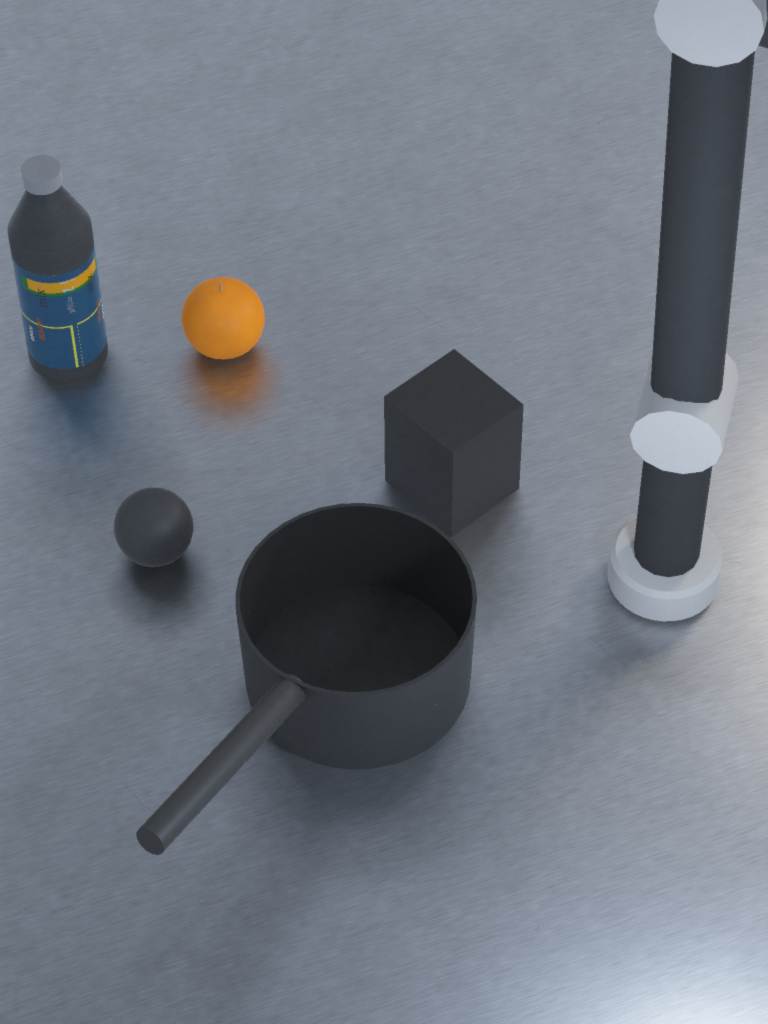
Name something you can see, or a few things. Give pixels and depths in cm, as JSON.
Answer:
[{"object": "ball", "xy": [153, 527], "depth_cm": 191.3}, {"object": "box", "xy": [452, 442], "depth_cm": 190.1}]

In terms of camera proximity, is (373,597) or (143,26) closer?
(373,597)

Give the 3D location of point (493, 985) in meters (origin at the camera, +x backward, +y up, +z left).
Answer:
(-1.732, -0.317, -0.073)

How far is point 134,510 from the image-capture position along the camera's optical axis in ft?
6.295

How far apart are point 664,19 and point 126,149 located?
0.846 m

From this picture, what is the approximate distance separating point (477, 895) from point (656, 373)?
37.7 cm

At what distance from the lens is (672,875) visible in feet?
5.854

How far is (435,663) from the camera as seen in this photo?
189.4 centimetres

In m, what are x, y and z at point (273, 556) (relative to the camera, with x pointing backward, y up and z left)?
(-1.872, -0.032, 0.080)

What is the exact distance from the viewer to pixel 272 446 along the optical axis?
203.2 cm

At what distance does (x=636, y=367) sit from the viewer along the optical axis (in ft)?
6.828

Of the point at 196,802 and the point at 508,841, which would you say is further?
the point at 508,841

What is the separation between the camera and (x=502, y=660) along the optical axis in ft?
6.233

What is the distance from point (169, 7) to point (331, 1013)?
40.75 inches

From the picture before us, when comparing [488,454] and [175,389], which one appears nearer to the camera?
[488,454]

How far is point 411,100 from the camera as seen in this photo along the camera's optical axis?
89.87 inches

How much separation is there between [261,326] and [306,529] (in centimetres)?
25.4

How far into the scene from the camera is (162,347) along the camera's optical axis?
82.63 inches
